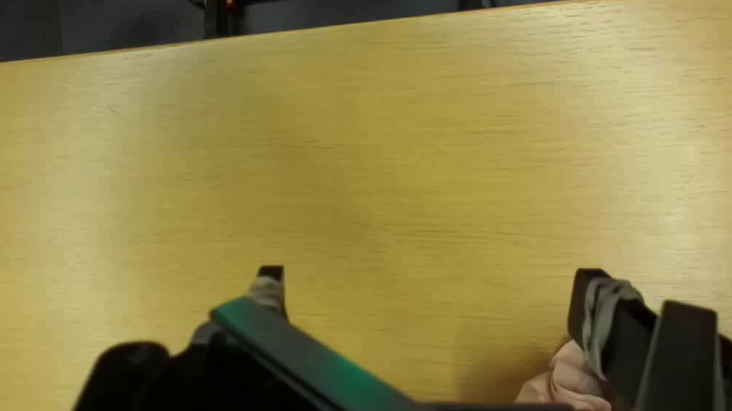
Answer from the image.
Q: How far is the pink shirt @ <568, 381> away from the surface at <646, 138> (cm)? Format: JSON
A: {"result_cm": 15.7}
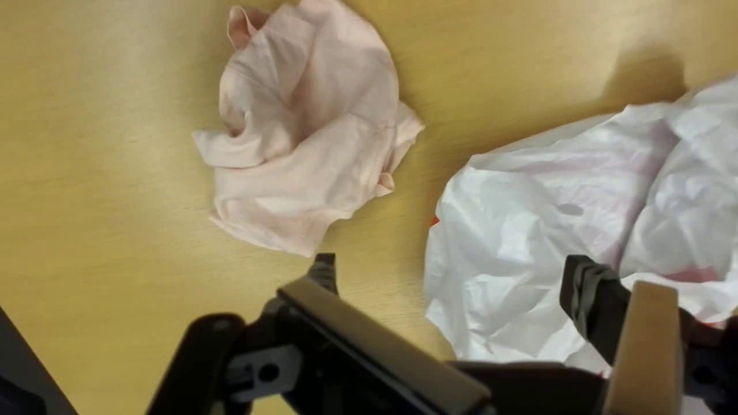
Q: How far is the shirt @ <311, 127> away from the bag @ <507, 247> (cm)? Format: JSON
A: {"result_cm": 22.1}
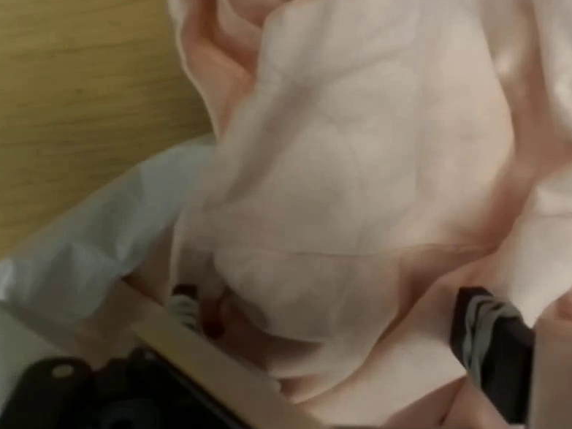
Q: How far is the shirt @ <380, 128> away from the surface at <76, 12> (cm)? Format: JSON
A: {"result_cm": 10.3}
